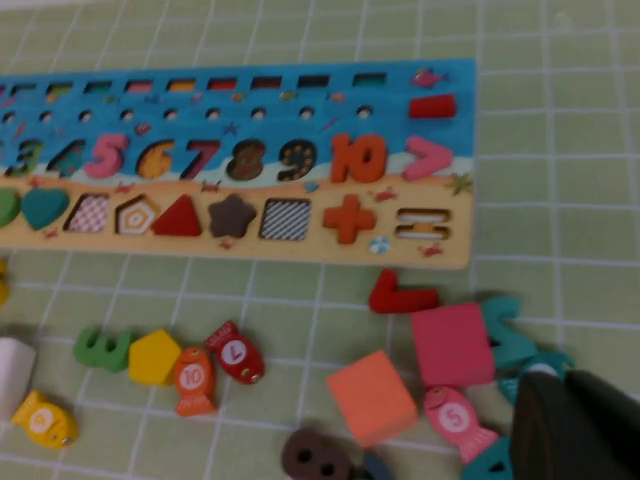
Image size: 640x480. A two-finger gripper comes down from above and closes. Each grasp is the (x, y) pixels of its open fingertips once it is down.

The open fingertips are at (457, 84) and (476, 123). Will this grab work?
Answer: No

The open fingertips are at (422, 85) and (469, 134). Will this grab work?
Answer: Yes

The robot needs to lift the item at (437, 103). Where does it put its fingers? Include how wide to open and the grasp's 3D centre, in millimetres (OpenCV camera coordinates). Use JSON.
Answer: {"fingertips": [[430, 129], [431, 94]], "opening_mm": 36, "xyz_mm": [91, -103, 462]}

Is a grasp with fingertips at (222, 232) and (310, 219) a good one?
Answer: No

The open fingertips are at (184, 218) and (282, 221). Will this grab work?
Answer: Yes

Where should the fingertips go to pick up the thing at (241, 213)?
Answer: [[200, 231], [267, 209]]

